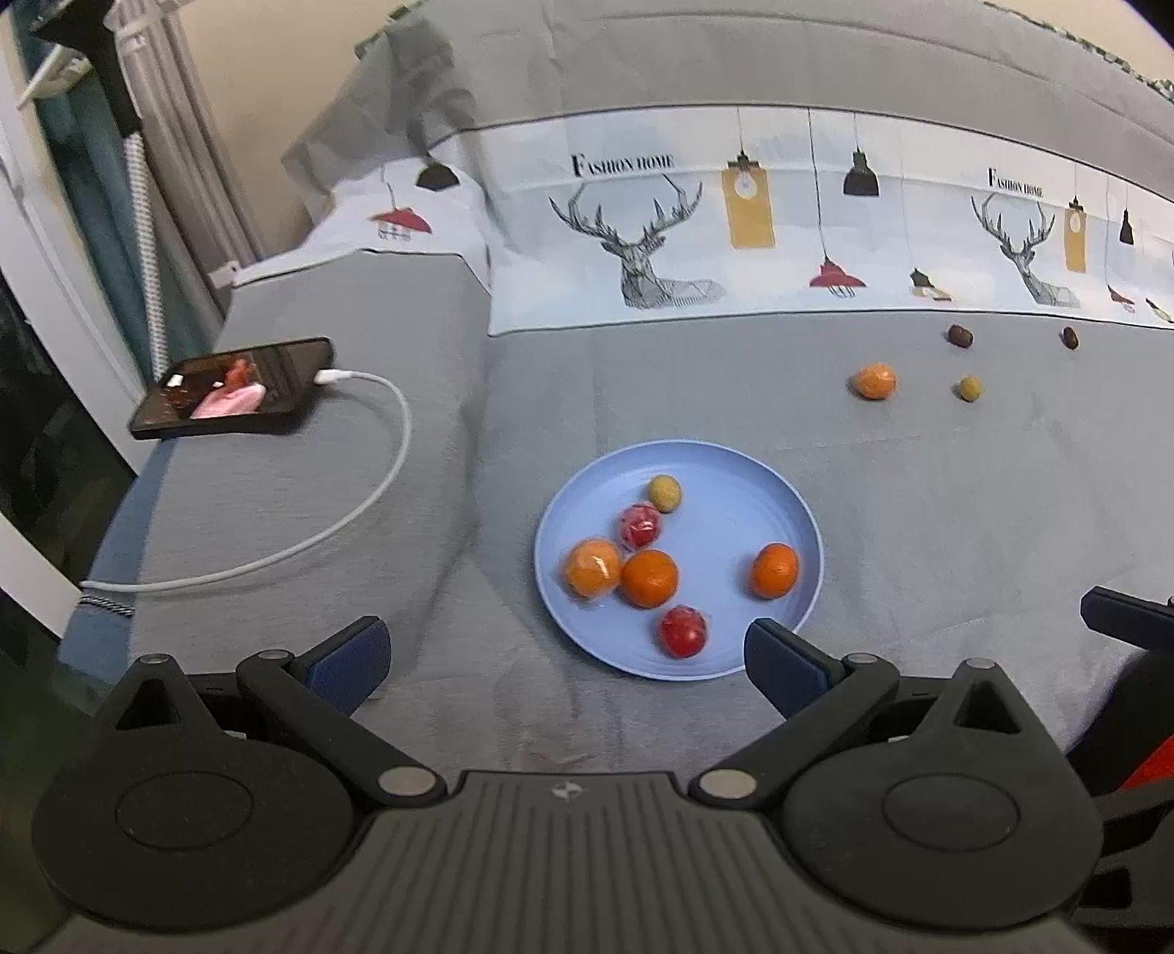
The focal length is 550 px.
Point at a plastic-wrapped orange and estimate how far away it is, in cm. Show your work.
Pixel: (593, 564)
Edge pixels: (592, 539), (592, 599)
Span in pixels = 599 − 539 = 60 px
Real span ≈ 3.9 cm
Distance = focal length × real span ÷ span in pixels = 550 × 3.9 ÷ 60 = 35.8 cm
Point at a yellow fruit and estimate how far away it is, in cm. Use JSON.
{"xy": [662, 492], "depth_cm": 40.0}
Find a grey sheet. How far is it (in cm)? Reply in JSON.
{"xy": [968, 525], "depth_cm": 35.9}
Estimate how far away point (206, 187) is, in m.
0.661
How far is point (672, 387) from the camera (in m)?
0.509
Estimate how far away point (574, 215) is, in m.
0.622
